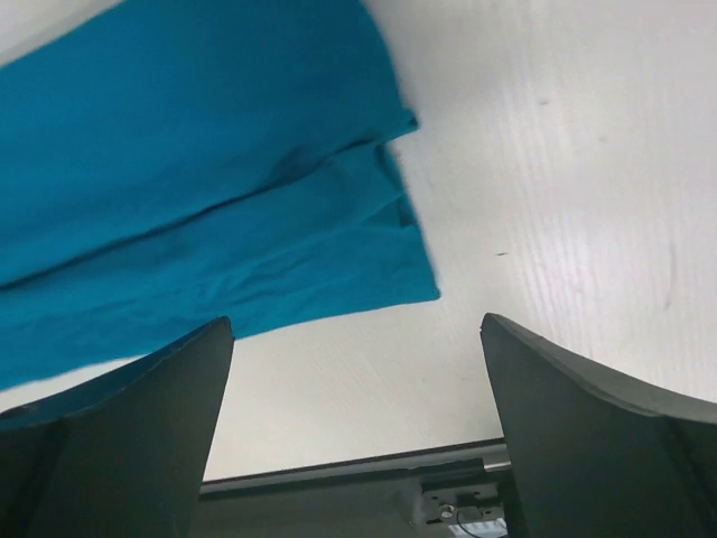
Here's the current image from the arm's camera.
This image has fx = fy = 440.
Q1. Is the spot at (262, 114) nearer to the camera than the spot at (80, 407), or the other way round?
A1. spot at (80, 407)

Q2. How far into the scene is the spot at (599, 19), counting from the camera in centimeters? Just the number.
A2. 17.2

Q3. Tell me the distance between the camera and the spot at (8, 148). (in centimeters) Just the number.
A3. 22.9

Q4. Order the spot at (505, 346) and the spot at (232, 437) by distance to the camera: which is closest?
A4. spot at (505, 346)

